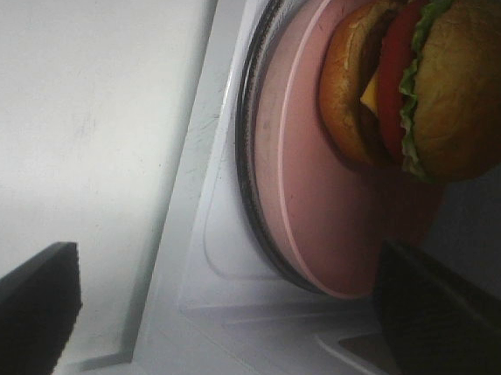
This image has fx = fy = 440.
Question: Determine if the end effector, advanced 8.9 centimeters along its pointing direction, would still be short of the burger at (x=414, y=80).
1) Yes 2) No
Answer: 1)

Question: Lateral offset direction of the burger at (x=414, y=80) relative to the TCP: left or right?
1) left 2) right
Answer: 2)

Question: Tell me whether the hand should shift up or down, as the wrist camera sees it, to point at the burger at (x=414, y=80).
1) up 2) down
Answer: 1)

